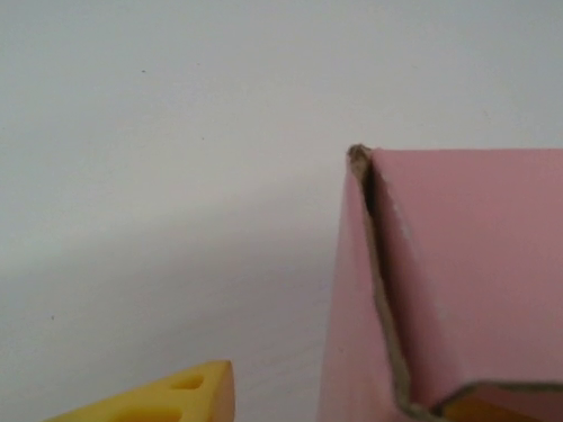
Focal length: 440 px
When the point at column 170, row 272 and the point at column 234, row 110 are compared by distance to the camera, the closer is the point at column 170, row 272.
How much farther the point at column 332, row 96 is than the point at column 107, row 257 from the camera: 7.5 cm.
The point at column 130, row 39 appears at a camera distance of 29.1 cm.
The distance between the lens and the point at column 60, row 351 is 14.8 cm.
